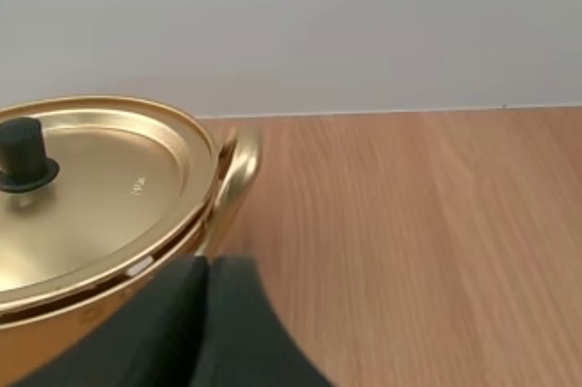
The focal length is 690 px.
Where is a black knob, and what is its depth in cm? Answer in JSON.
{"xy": [16, 139], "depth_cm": 27.2}
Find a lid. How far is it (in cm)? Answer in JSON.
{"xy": [20, 208], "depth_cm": 26.6}
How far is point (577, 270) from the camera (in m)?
0.338
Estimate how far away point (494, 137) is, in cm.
45.7
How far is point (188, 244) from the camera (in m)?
0.263
